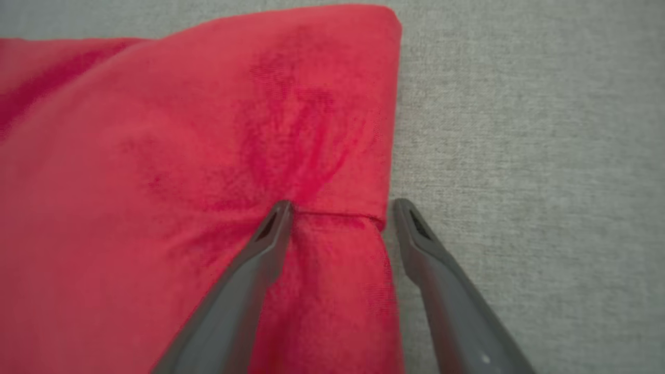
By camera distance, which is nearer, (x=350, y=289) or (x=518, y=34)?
(x=350, y=289)

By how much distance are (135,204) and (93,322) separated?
0.160 ft

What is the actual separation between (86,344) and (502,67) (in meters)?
0.204

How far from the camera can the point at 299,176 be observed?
10.1cm

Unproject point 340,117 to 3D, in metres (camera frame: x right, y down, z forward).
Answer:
(0.004, -0.027, 0.099)

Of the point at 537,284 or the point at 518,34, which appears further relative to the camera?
the point at 518,34

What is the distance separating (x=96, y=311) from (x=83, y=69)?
0.118 meters

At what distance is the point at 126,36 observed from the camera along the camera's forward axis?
142 millimetres

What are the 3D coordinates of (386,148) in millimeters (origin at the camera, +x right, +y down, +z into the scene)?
(21, -14, 98)

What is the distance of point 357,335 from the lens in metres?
0.086

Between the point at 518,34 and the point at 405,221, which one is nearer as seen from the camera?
the point at 405,221

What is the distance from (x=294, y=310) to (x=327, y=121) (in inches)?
2.79

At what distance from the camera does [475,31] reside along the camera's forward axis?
11.4 cm

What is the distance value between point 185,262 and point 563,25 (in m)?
0.192

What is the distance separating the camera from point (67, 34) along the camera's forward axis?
0.153 meters

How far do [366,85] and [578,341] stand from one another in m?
0.113

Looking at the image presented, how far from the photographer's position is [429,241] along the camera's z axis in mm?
79

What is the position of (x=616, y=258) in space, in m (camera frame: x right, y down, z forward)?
(0.098, 0.025, 0.083)

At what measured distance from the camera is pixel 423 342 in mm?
86

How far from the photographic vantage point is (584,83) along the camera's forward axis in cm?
10.1

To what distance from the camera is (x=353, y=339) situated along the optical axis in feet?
0.281
